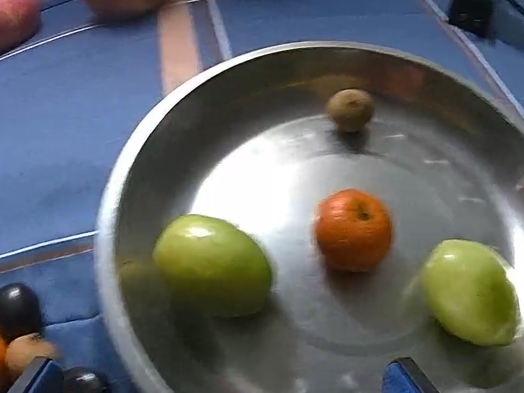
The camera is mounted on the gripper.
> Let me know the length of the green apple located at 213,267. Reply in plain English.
Probably 5.0 cm.
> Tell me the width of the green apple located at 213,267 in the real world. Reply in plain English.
3.5 cm, roughly.
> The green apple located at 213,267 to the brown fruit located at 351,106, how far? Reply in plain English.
Roughly 12.2 cm in a straight line.
